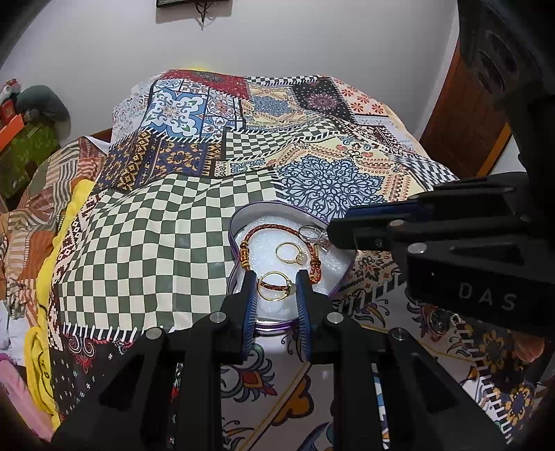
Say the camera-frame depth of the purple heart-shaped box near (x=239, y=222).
Its depth is about 166 millimeters.

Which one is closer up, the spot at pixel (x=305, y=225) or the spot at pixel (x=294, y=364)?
The spot at pixel (x=294, y=364) is closer.

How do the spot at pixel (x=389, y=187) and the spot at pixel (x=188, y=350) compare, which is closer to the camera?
The spot at pixel (x=188, y=350) is in front.

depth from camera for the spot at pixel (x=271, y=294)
Roughly 140 millimeters from the viewpoint.

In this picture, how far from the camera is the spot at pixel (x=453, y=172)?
About 1342 millimeters from the camera.

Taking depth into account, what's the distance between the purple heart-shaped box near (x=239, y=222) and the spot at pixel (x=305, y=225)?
About 53 millimeters apart.

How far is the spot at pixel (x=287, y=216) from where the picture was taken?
Approximately 178 millimeters.

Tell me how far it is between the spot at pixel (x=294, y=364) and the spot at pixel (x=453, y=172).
That's roughly 2014 millimeters.

